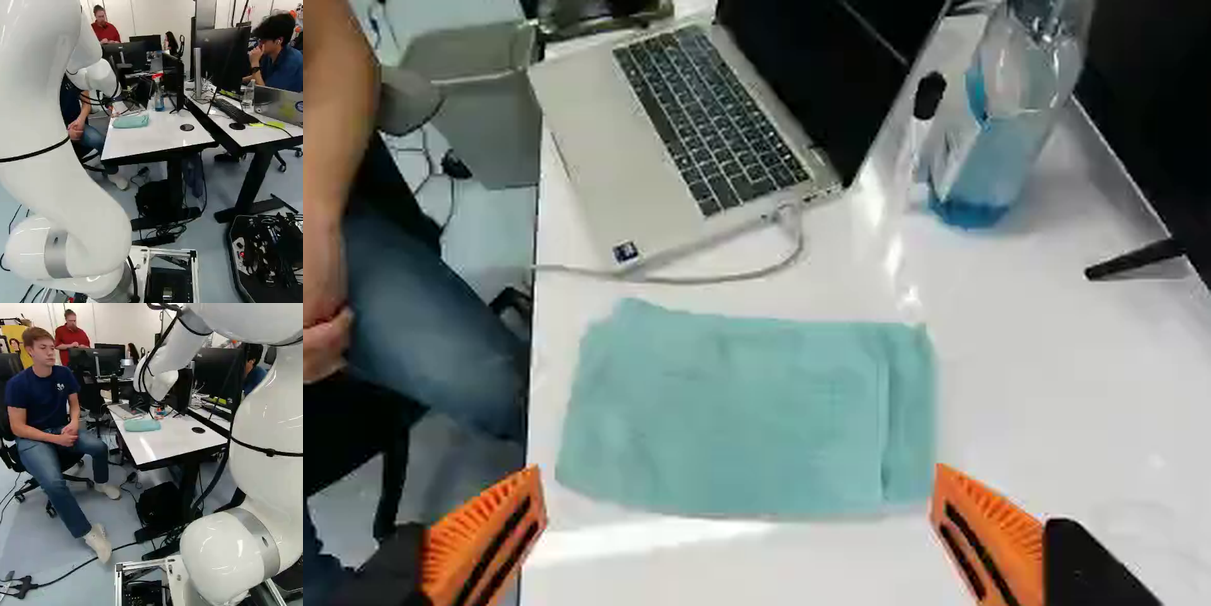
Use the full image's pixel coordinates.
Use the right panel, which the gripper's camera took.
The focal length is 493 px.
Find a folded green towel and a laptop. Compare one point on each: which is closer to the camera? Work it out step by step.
Folded green towel: at (745, 408), depth ≈ 32.9 cm
Laptop: at (702, 122), depth ≈ 47.2 cm
Comparison: 32.9 < 47.2
Closer to the camera: folded green towel
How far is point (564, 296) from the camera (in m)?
0.397
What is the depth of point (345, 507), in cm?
109.6
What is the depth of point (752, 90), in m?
0.492
